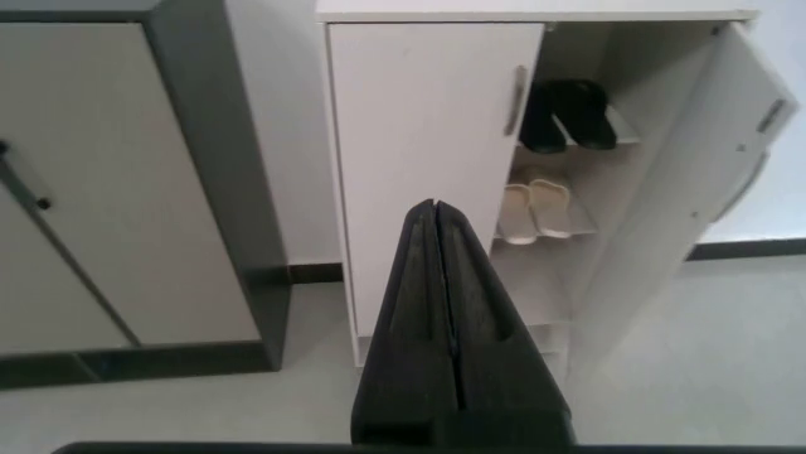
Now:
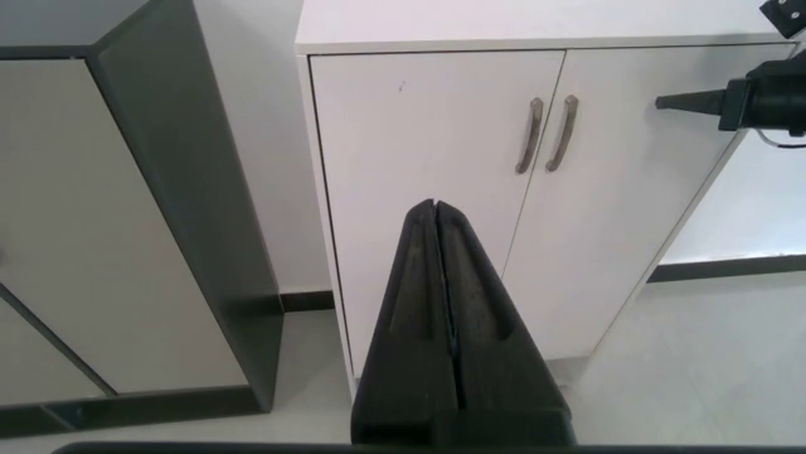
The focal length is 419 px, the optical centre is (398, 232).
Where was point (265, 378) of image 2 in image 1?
[276, 338]
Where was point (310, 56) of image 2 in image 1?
[329, 23]
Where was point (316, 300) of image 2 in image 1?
[324, 273]
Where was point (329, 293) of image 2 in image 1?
[338, 265]
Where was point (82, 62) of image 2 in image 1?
[138, 26]
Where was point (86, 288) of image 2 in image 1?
[124, 236]
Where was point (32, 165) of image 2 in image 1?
[90, 118]
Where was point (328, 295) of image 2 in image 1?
[337, 267]
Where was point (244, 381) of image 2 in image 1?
[258, 336]
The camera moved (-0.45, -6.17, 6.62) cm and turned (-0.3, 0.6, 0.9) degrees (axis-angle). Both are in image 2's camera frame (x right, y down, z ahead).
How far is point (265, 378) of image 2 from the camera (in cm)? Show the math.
Same point in image 1: (276, 338)
Lens distortion: small
Corrected for the turn = (276, 338) rotated by (0.3, -0.6, -0.9) degrees = (273, 338)
Parallax in y = 338 - 378 = -40 px
Pixels from centre = 338 - 232 = 106 px
Depth = (focal length * move down - pixels from centre * move ahead) / parallax = (419 * (-6.17) - 106 * 6.62) / (-40) = (-2585.23 - 701.72) / (-40) = -3286.95 / (-40) = 82.2 cm
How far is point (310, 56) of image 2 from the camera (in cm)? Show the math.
Same point in image 1: (329, 23)
Lens distortion: small
Corrected for the turn = (329, 23) rotated by (0.3, -0.6, -0.9) degrees = (321, 21)
Parallax in y = 21 - 56 = -35 px
Pixels from centre = 21 - 232 = -211 px
Depth = (focal length * move down - pixels from centre * move ahead) / parallax = (419 * (-6.17) - (-211) * 6.62) / (-35) = (-2585.23 - (-1396.82)) / (-35) = -1188.41 / (-35) = 34.0 cm
